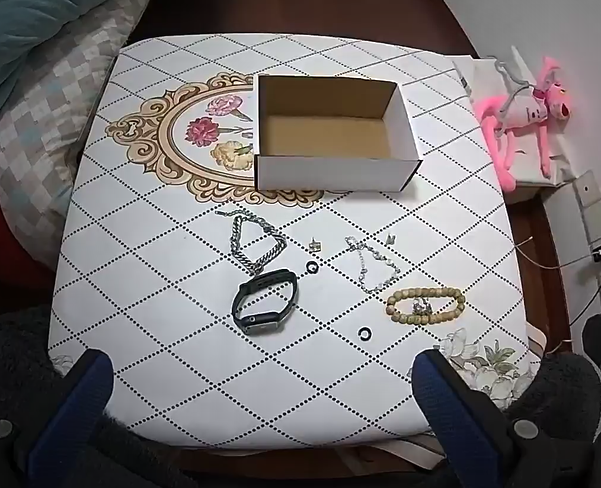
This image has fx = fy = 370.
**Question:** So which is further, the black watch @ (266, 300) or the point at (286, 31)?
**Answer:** the point at (286, 31)

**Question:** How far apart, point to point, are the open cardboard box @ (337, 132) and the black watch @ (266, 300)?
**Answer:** 9.2 inches

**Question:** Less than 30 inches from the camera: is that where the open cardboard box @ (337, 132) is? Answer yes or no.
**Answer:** yes

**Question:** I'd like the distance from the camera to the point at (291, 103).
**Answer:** 17.4 inches

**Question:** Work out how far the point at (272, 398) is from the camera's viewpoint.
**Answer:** 13.3 inches

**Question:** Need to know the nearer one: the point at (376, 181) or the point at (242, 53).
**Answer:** the point at (376, 181)

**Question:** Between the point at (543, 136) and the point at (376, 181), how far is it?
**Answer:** 29.2 inches

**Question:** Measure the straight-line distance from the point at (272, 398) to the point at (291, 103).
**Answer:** 13.7 inches

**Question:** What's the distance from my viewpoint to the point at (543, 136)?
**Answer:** 31.6 inches

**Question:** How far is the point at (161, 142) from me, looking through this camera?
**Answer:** 16.9 inches

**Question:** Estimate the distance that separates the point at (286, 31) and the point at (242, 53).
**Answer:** 32.8 inches

